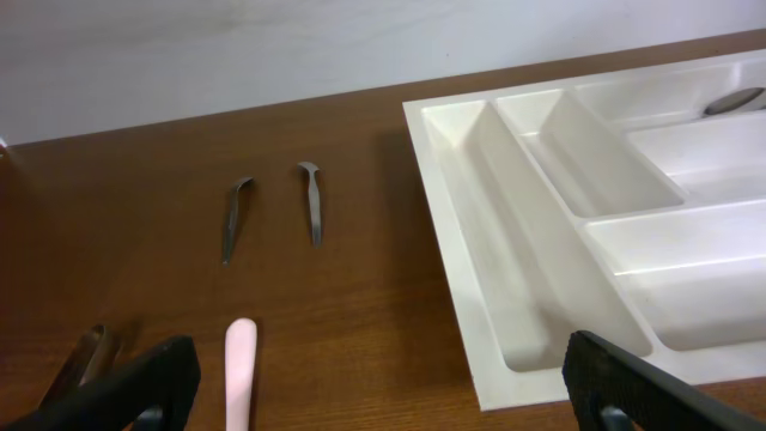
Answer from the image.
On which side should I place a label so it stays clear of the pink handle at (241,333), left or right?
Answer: right
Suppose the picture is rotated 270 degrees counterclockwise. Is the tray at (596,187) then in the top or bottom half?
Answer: bottom
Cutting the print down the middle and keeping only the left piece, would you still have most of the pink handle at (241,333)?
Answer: yes
